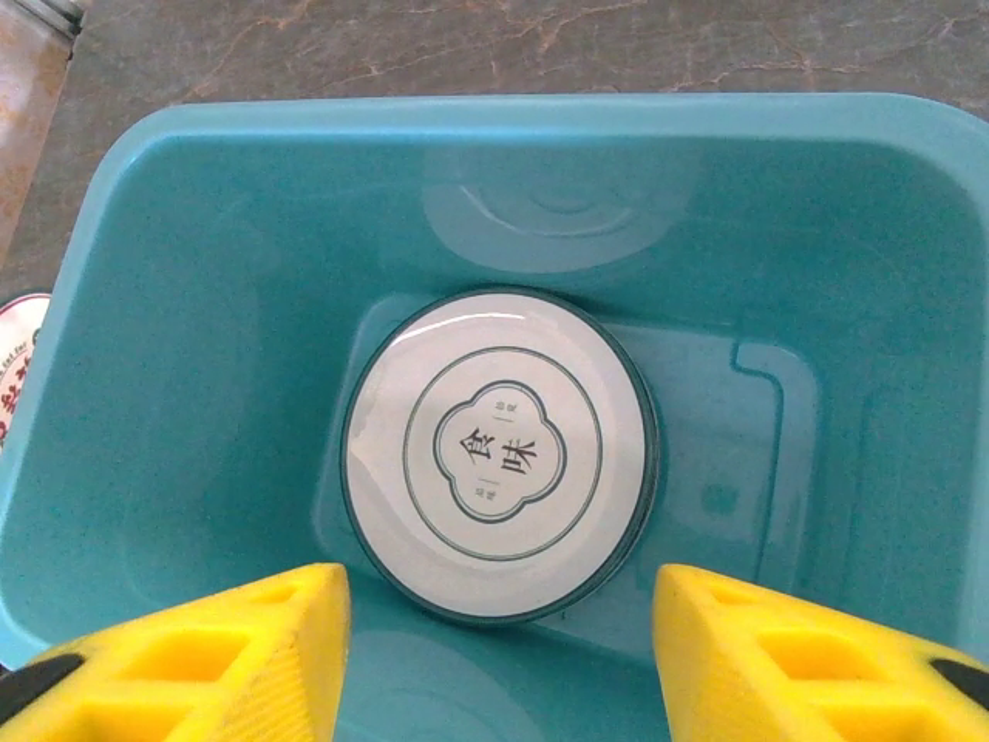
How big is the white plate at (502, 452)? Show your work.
Actual span ≈ 17.4 cm
Edge pixels: (501, 292), (501, 620)
Span in pixels = 620 - 292 = 328 px
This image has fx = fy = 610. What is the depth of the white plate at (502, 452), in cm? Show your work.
Depth = focal length × actual span / span in pixels = 610 × 17.4 / 328 = 32.4 cm
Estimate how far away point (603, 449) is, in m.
0.31
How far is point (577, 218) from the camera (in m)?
0.24
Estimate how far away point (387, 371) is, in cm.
36.0
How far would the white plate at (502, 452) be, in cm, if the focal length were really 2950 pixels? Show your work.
Depth = focal length × actual span / span in pixels = 2950 × 17.4 / 328 = 156.5 cm
